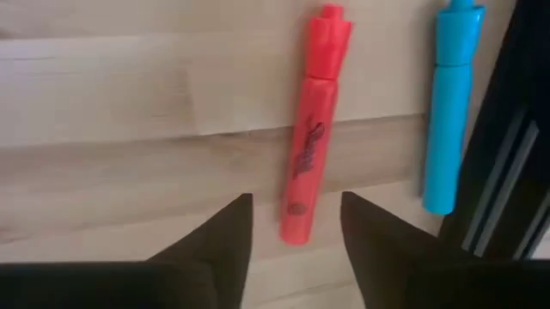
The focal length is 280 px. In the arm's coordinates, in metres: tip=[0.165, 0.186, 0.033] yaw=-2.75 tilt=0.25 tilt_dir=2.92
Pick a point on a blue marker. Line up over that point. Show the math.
Blue marker: pixel (461, 17)
Going straight down, the gripper lands at: (274, 149)
Gap right in the picture ~ 0.082 m
Gap up in the picture ~ 0.065 m
Picture right, in the arm's axes = (cos(yaw), sin(yaw)) = (cos(-2.75), sin(-2.75)) = (-0.924, -0.382)
Picture up, in the arm's axes = (-sin(yaw), cos(yaw)) = (0.382, -0.924)
Move = gap right * picture right + gap up * picture up = 0.082 * (-0.924, -0.382) + 0.065 * (0.382, -0.924) = (-0.051, -0.091) m
Goal = tip + move = (0.165, 0.186) + (-0.051, -0.091) = (0.114, 0.095) m
Length of the move = sqrt((-0.051)**2 + (-0.091)**2) = 0.104 m
Lined up to begin with (within 0.02 m)? 0.104 >= 0.02, so no
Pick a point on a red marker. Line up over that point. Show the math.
Red marker: pixel (329, 27)
Going straight down, the gripper lands at: (274, 149)
Gap right in the picture ~ 0.020 m
Gap up in the picture ~ 0.061 m
Picture right, in the arm's axes = (cos(yaw), sin(yaw)) = (cos(-2.75), sin(-2.75)) = (-0.924, -0.382)
Picture up, in the arm's axes = (-sin(yaw), cos(yaw)) = (0.382, -0.924)
Move = gap right * picture right + gap up * picture up = 0.020 * (-0.924, -0.382) + 0.061 * (0.382, -0.924) = (0.005, -0.064) m
Goal = tip + move = (0.165, 0.186) + (0.005, -0.064) = (0.170, 0.122) m
Length of the move = sqrt(0.005**2 + (-0.064)**2) = 0.064 m
Lined up to begin with (within 0.02 m)? 0.064 >= 0.02, so no
